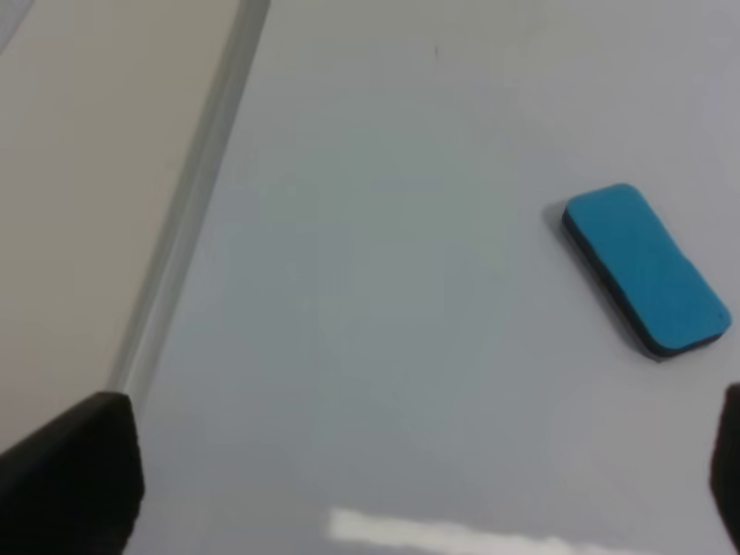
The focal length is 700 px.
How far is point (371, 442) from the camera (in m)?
0.30
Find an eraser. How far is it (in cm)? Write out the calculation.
Position in the image: (646, 269)
Edges: (588, 192), (699, 347)
Span in pixels = sqrt((699 - 588)^2 + (347 - 192)^2) = 191 px
Actual span: about 8.3 cm
Depth = focal length * actual span / span in pixels = 700 * 8.3 / 191 = 30.4 cm
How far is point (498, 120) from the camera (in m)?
0.38
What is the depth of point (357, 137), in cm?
37.5
